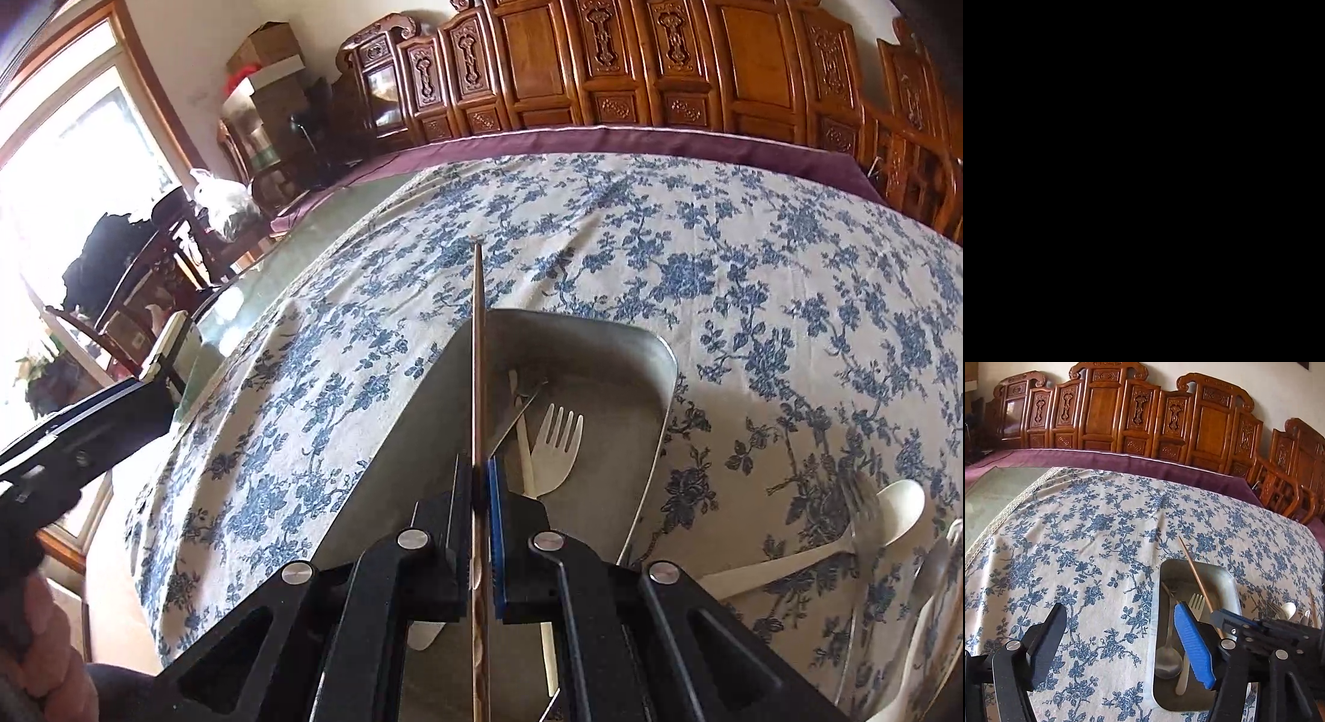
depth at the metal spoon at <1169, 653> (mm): 226
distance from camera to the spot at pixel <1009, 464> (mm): 898
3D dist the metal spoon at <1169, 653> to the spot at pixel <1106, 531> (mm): 260
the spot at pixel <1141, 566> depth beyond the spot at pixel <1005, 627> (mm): 131
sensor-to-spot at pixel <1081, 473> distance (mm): 584
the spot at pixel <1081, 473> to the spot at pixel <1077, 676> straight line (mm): 563
